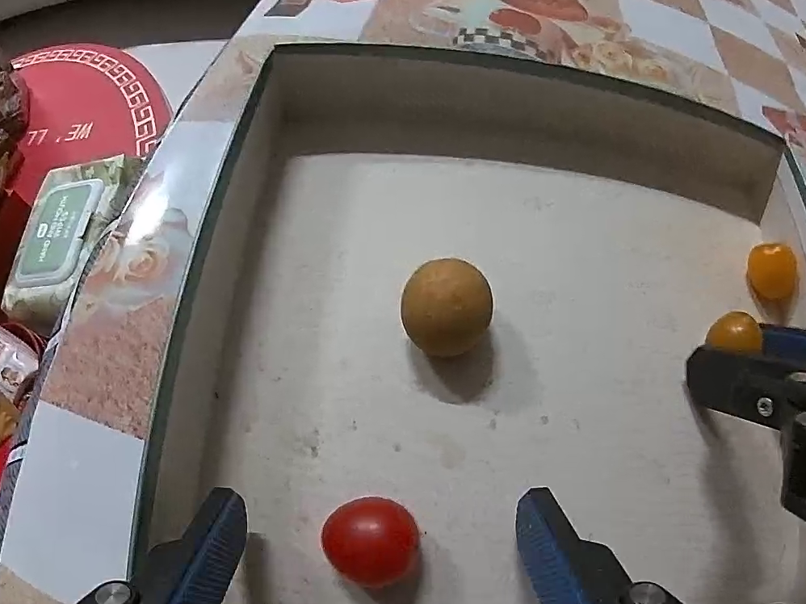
Prompt: Next: the shallow white box or the red tomato, which is closer to the camera?
Response: The red tomato

Prompt: How much is the width of the brown round fruit?
Response: 0.025 metres

Prompt: Please estimate how far the shallow white box at (246, 136) lies from the red tomato at (371, 541).
Response: 0.123 metres

Prompt: How far is the brown round fruit from where the picture was taken?
Response: 0.127 metres

